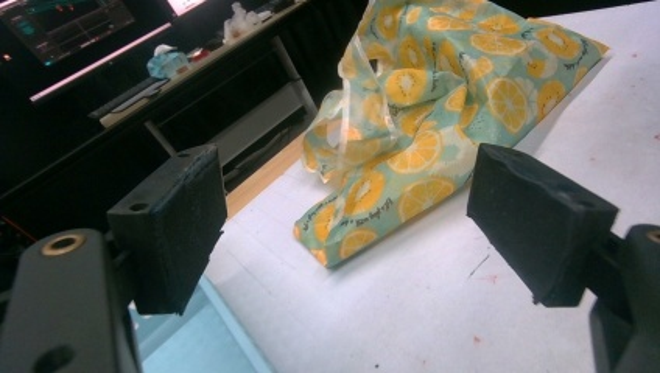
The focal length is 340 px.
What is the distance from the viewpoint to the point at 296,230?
0.342 metres

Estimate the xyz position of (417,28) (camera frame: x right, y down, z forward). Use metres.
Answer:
(0.092, -0.167, 0.354)

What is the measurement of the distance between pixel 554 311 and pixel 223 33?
154.7 centimetres

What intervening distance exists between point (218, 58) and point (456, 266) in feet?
3.497

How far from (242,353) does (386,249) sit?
0.460 ft

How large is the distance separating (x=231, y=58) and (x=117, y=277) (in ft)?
3.822

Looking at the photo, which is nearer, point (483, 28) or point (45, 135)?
point (483, 28)

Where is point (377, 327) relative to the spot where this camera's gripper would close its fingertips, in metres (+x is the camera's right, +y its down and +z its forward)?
(0.028, 0.102, 0.126)

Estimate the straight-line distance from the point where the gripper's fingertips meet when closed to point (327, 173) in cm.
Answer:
28.8

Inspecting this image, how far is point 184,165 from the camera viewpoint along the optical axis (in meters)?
0.090

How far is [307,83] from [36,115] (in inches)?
54.68

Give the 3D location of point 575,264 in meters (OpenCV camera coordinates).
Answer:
(0.053, 0.017, 0.073)

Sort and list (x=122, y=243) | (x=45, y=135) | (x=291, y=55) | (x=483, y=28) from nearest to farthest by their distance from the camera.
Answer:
(x=122, y=243), (x=483, y=28), (x=45, y=135), (x=291, y=55)

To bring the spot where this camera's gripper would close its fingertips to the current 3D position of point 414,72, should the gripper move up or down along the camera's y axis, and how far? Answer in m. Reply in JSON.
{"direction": "up", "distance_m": 0.121}

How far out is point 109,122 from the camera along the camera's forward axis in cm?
104.3

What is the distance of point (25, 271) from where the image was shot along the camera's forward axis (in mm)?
60

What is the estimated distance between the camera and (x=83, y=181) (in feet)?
4.834

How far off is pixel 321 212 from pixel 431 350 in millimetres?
170

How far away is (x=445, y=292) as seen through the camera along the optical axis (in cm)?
23.1

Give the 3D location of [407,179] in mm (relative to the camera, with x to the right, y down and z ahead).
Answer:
(61, -6, 270)

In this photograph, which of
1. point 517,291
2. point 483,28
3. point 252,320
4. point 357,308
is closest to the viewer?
point 517,291

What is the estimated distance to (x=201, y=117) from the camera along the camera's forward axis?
169.2 centimetres

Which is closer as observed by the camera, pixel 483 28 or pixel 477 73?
pixel 477 73

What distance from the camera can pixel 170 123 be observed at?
1.575 m

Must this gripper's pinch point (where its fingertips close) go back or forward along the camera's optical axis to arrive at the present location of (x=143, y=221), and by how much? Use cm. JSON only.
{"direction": "back", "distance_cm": 3.8}

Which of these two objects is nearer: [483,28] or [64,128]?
[483,28]

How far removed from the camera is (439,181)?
0.267 metres
